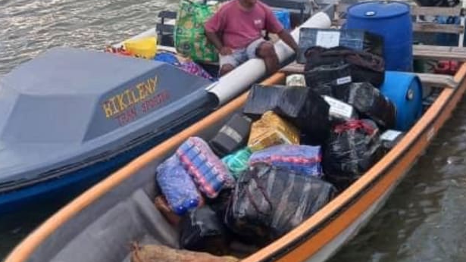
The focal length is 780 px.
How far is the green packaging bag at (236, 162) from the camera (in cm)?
665.2
